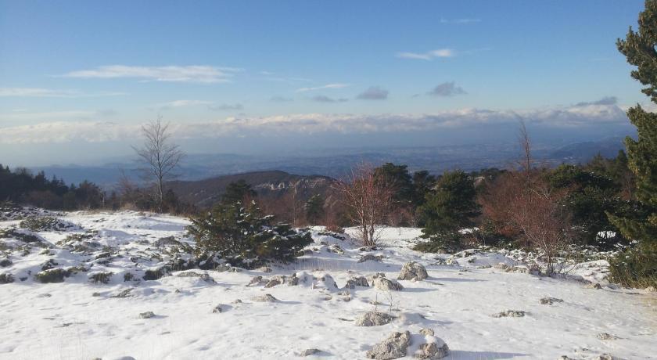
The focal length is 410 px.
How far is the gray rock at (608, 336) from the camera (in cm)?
588.9
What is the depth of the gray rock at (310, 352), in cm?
514.8
